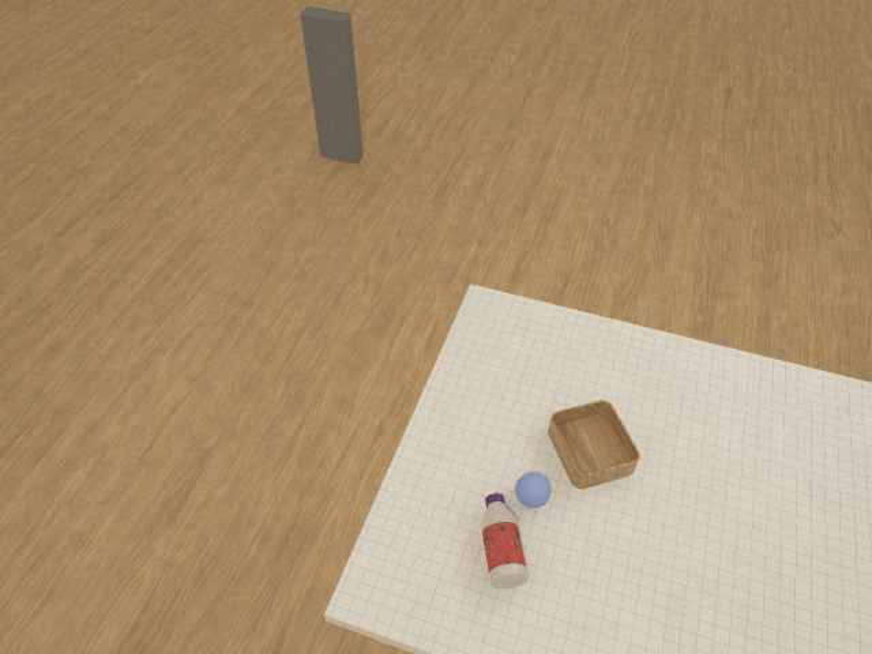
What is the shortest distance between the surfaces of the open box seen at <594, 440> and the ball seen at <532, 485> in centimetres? 5
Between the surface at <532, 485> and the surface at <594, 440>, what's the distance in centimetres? 18
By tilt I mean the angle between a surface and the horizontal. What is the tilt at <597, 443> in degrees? 0
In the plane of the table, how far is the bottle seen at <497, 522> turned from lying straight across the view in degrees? 84
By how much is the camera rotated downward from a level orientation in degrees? 49
